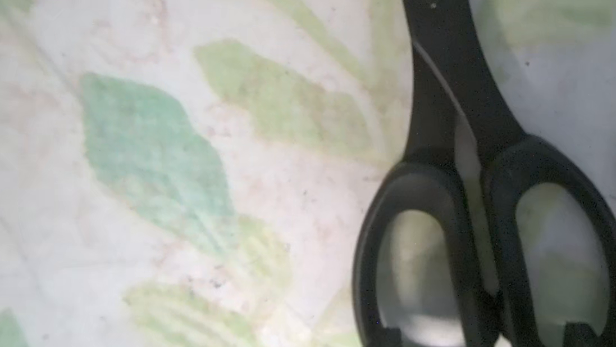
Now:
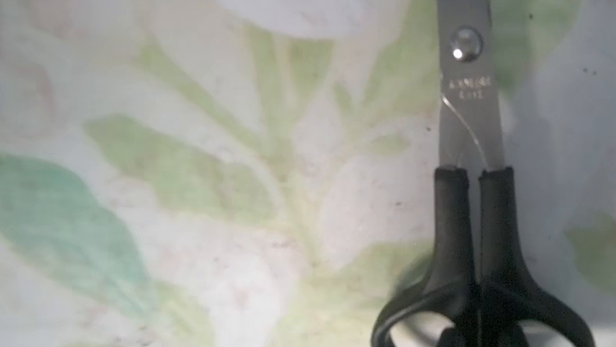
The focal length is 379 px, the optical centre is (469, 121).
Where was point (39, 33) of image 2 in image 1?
out of view
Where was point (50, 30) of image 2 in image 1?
out of view
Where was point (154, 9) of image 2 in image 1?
out of view
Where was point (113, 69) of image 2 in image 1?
out of view
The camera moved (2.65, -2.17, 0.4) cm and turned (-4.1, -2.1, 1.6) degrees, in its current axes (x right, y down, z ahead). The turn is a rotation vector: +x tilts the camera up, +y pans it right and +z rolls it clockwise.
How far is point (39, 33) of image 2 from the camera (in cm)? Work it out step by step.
In image 1: out of view, so can't triangulate
Estimated depth ≈ 8.3 cm
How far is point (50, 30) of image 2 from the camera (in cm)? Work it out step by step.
In image 1: out of view, so can't triangulate
Estimated depth ≈ 8.3 cm
